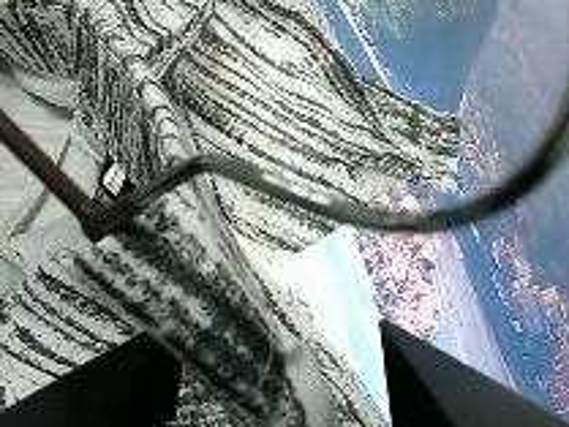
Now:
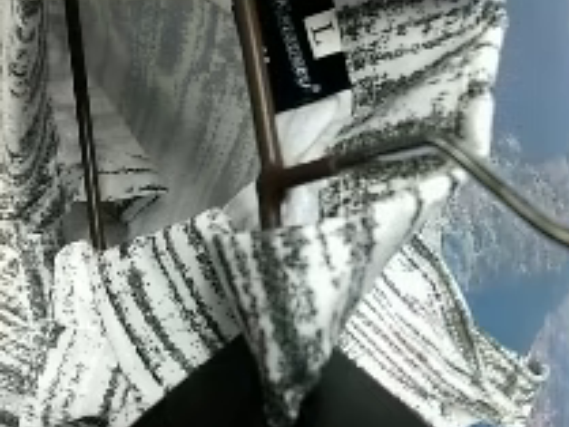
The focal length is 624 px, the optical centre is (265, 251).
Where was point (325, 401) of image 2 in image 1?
on the gripper
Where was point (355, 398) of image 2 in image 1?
on the gripper
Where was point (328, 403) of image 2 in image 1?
on the gripper
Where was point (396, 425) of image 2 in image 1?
on the gripper
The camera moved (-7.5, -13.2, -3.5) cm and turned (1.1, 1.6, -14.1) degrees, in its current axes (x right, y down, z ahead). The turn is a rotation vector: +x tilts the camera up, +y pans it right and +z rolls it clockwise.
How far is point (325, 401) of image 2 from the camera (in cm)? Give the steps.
Match in image 1: it moves with the camera, so can't triangulate
Depth ≈ 9.6 cm
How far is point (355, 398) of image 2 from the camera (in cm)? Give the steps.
Match in image 1: it moves with the camera, so can't triangulate
Depth ≈ 9.4 cm
